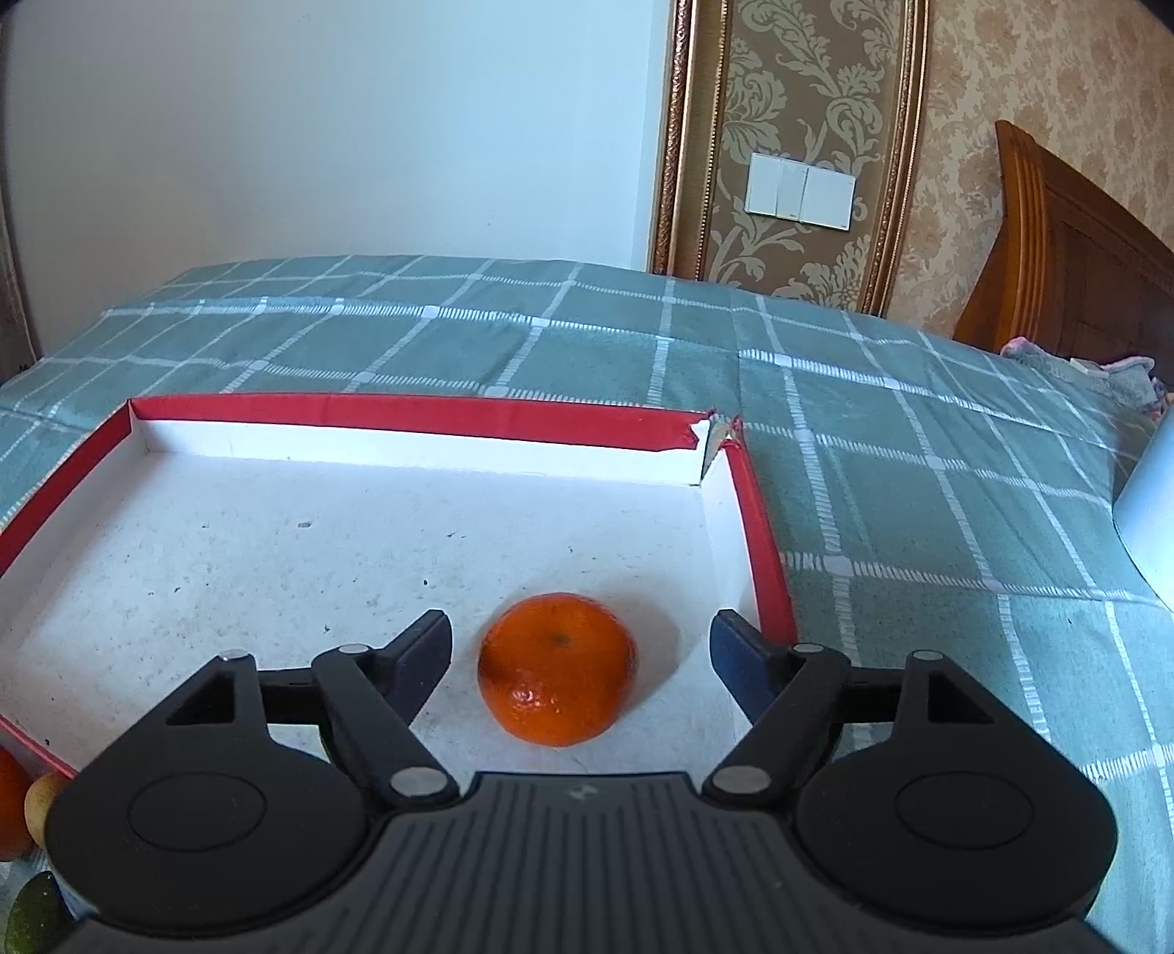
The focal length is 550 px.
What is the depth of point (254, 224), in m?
0.678
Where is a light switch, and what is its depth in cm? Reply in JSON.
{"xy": [829, 190], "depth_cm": 65.3}
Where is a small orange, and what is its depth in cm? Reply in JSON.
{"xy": [556, 667], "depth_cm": 13.5}
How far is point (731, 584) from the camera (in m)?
0.191
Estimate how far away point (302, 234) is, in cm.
70.3
